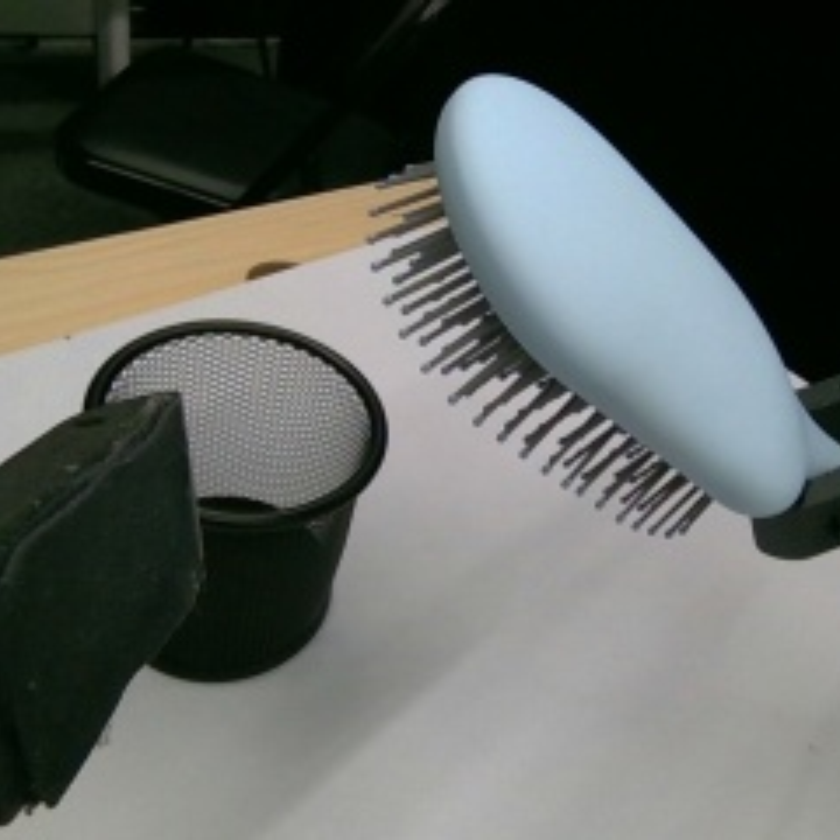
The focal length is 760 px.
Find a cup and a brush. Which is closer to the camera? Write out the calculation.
Cup: pixel (285, 414), depth ≈ 28.9 cm
Brush: pixel (568, 299), depth ≈ 14.7 cm
Compare the depths: 14.7 < 28.9
Answer: brush
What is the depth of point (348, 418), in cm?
27.2
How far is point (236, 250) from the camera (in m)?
0.502
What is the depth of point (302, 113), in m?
1.118
